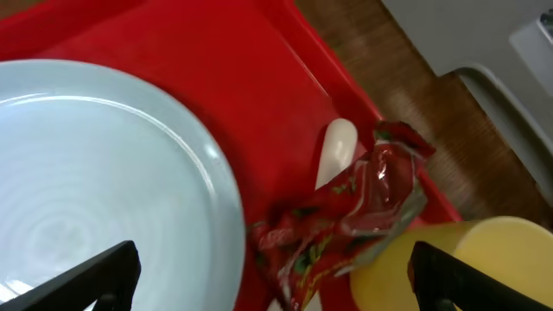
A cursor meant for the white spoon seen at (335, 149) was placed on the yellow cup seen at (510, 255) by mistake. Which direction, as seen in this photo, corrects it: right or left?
left
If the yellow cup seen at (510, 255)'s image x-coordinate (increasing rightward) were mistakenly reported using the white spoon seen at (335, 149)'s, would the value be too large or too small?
too small
